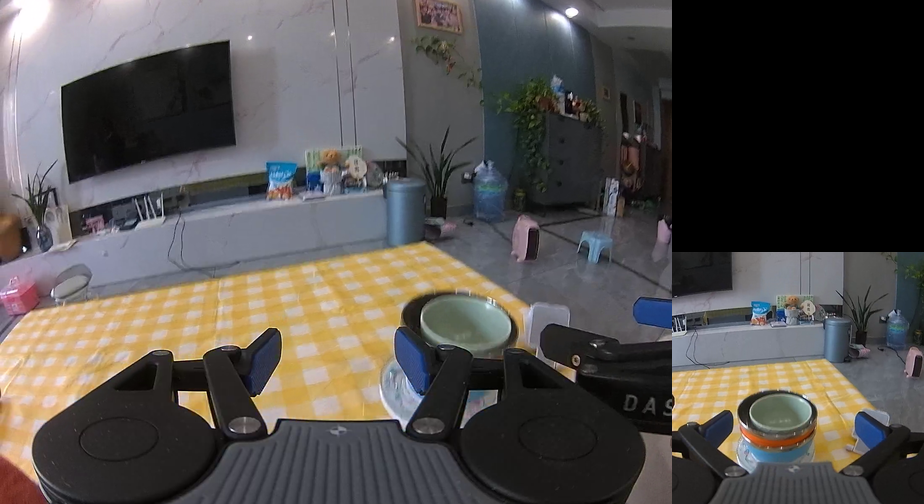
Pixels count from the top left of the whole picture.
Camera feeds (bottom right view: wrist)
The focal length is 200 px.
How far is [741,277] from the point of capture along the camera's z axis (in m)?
1.70

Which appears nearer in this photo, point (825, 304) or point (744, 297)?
point (744, 297)

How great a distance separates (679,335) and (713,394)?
1.43m

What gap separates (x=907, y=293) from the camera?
2.07 meters

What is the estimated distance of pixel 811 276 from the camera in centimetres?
182.8

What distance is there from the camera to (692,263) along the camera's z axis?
1.47 metres

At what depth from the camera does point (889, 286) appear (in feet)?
6.61

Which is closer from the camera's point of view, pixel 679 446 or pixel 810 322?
pixel 679 446

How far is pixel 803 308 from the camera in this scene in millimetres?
1879

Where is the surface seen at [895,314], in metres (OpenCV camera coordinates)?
(1.134, -0.720, 2.047)

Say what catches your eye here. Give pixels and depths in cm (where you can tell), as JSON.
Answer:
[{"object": "metal bowl", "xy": [744, 421], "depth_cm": 27.0}, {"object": "table", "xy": [771, 383], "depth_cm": 60.7}, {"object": "phone stand", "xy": [877, 418]}, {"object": "plate", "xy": [744, 458], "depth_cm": 31.8}, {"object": "TV console", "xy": [744, 343], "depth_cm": 174.9}, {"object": "small bowl", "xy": [781, 415], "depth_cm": 32.7}]

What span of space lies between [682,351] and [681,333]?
0.561ft

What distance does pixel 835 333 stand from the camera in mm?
1680

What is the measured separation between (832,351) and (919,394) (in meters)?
0.84

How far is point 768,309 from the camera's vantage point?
1.85 metres

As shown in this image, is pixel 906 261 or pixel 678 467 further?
pixel 906 261

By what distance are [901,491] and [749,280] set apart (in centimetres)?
199.5

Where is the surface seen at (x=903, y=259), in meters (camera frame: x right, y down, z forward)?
(1.265, -1.385, 1.858)
